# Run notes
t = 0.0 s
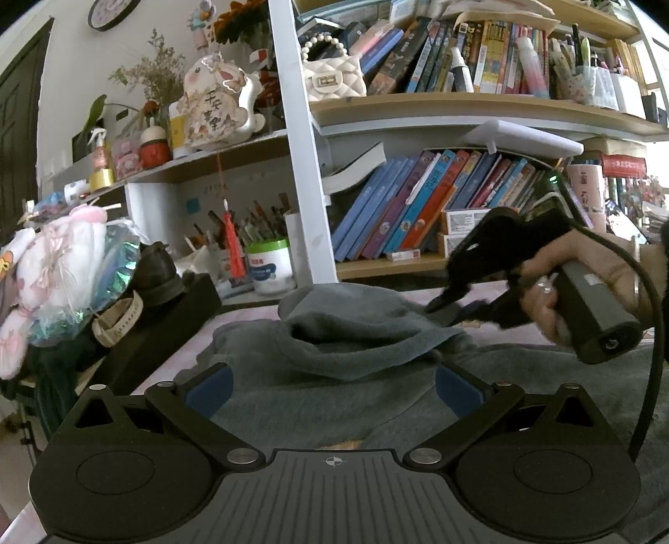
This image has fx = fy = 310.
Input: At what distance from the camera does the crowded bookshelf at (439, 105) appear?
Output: Approximately 18.1 in
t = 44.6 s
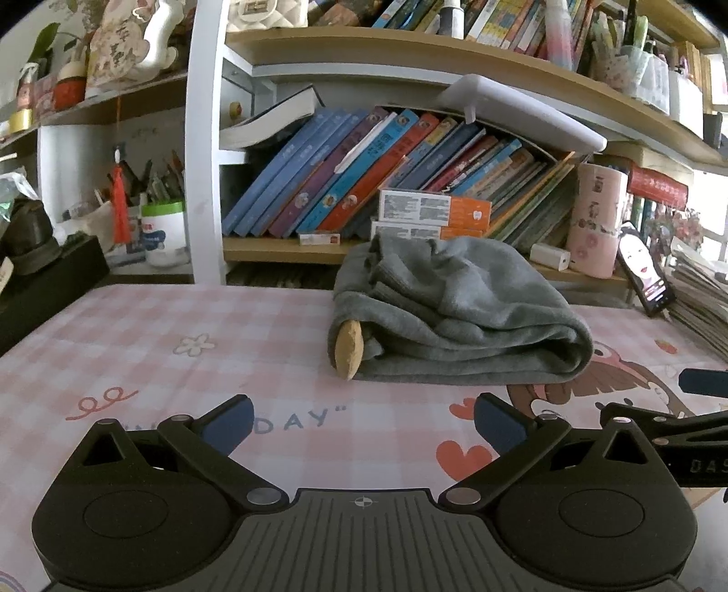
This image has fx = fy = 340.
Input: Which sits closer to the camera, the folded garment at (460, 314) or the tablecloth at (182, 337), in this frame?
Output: The folded garment
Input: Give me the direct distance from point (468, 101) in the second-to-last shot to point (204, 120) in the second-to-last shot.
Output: Approximately 18.1 in
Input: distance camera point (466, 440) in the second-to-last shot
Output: Approximately 2.4 in
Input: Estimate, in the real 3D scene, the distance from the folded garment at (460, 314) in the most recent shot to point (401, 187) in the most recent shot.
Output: Approximately 11.0 in
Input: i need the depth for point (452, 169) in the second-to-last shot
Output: Approximately 20.9 in
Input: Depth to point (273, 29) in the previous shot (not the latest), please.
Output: Approximately 15.5 in
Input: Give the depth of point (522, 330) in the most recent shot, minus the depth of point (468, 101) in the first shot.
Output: -8.1 in
